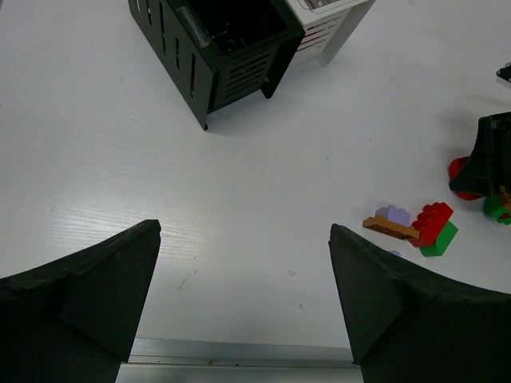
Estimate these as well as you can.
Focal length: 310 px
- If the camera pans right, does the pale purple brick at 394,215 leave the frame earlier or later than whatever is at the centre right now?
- later
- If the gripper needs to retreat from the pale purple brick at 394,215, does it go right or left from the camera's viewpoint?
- left
